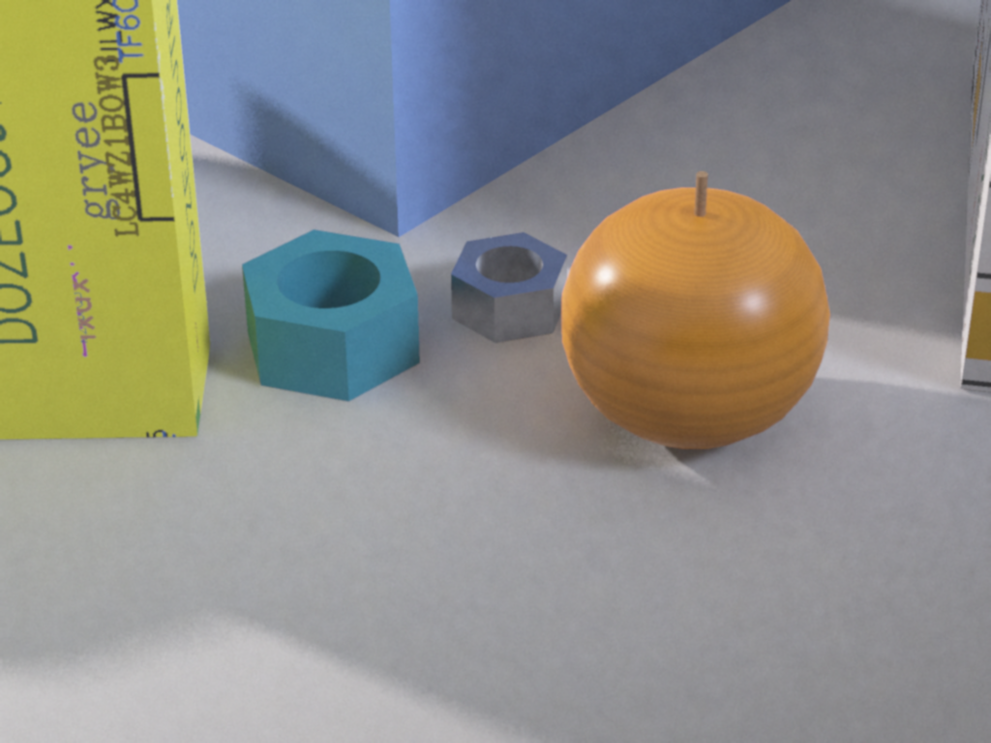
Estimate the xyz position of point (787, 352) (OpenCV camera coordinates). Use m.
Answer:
(0.063, -0.004, 0.506)

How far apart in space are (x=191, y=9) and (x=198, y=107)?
3.0cm

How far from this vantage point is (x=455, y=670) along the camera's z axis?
477 mm

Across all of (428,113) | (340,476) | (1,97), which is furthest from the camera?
(428,113)

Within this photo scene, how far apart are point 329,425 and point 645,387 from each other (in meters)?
0.080

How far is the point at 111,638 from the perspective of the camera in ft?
1.592

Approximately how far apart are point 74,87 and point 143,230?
37 mm

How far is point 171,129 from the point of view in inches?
19.70

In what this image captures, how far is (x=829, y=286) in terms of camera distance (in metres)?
0.587

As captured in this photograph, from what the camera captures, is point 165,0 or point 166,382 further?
point 166,382

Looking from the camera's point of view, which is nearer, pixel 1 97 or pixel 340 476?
pixel 1 97

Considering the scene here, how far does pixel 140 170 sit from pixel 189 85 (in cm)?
14.7

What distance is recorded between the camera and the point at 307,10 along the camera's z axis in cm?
58.9

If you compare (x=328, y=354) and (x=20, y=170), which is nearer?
(x=20, y=170)

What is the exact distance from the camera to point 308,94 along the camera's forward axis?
0.604 m

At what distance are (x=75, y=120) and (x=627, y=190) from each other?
0.183 meters

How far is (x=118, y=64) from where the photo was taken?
48.1cm

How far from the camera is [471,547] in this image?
0.508 m

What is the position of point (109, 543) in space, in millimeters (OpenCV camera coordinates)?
(-84, 37, 510)

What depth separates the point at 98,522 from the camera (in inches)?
20.28

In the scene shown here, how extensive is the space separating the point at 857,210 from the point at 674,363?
0.134 metres

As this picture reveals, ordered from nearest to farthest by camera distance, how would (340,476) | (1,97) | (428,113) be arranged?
(1,97)
(340,476)
(428,113)

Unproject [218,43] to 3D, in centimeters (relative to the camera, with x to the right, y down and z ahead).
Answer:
(-7.3, -8.7, 62.1)
